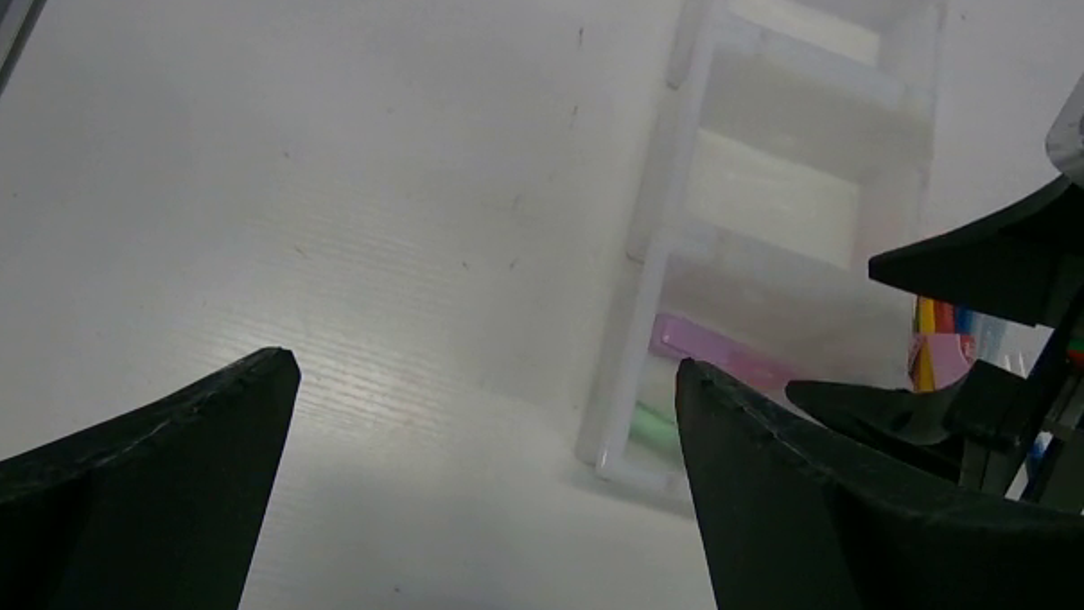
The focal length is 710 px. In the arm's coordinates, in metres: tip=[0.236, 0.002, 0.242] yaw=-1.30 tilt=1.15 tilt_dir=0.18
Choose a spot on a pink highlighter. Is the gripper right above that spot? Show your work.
Pink highlighter: at (675, 338)
Spot straight below the gripper: (410, 436)
Gap right in the picture: about 0.142 m
Gap up in the picture: about 0.054 m
Picture right, in the arm's axes = (cos(yaw), sin(yaw)) = (cos(-1.30), sin(-1.30)) = (0.267, -0.964)
Picture up, in the arm's axes = (-sin(yaw), cos(yaw)) = (0.964, 0.267)
Move = gap right * picture right + gap up * picture up = 0.142 * (0.267, -0.964) + 0.054 * (0.964, 0.267) = (0.090, -0.122) m
Goal = tip + move = (0.236, 0.002) + (0.090, -0.122) = (0.326, -0.120) m
Length of the move = sqrt(0.090^2 + (-0.122)^2) = 0.152 m
Lined up (within 0.02 m)? 0.152 >= 0.02, so no
